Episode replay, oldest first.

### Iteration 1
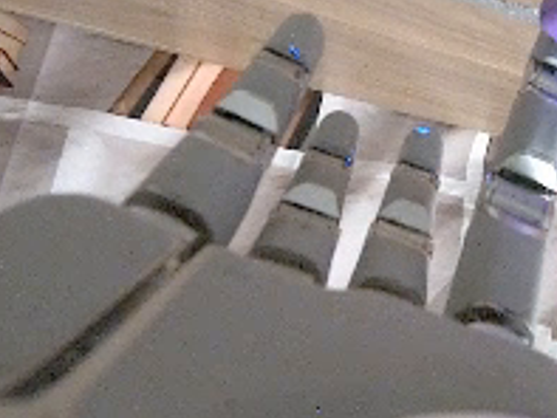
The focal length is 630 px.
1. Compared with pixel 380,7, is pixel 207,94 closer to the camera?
no
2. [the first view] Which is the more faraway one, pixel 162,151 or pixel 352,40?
pixel 162,151

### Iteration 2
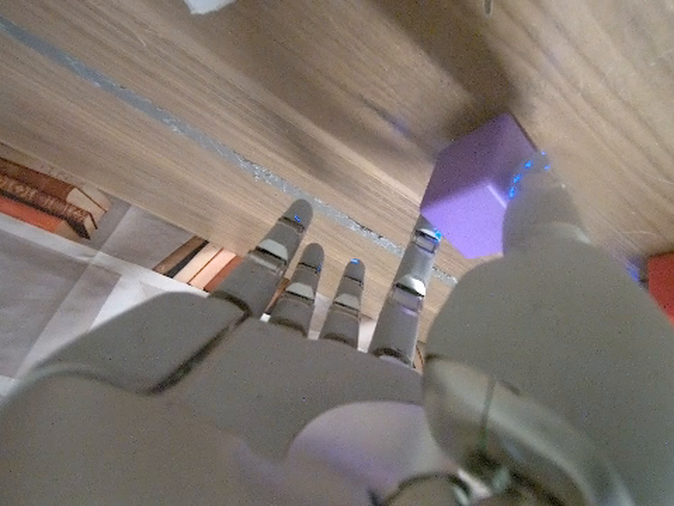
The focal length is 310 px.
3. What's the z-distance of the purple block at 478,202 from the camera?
12.0 cm
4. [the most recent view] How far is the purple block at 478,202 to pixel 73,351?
12.3 cm
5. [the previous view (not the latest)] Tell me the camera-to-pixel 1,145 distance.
61.7 cm
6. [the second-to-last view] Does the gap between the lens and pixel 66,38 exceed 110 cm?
no
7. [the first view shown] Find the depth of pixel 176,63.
63.3 cm
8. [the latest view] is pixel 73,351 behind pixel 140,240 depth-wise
no
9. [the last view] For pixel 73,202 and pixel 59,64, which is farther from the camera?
pixel 73,202
